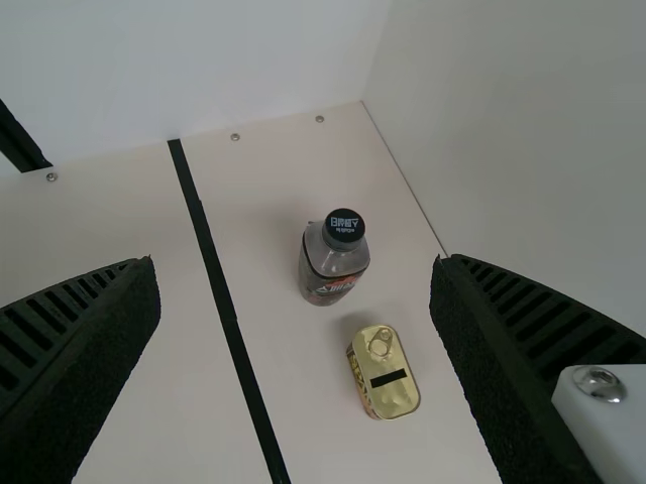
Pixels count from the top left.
Q: How far away from the viewer does point <467, 468> sit (cm)? A rough figure will do. Tell me briefly.
A: I'd say 45 cm.
Q: How far away from the viewer does point <106, 89> sit (cm)? A rough figure will do. Tell me briefly.
A: I'd say 48 cm.
Q: How far away from the viewer does point <189, 273> sit (cm)? A rough figure will do. Tell me briefly.
A: I'd say 50 cm.
Q: How far away from the viewer does point <258, 36> sit (cm)? A rough figure will do. Tell me briefly.
A: I'd say 50 cm.
Q: How far away from the viewer does point <294, 228> sit (cm)? A rough figure will do. Tell me briefly.
A: I'd say 55 cm.
Q: How far away from the viewer does point <183, 55> sit (cm)? A rough figure will do. Tell me briefly.
A: I'd say 48 cm.
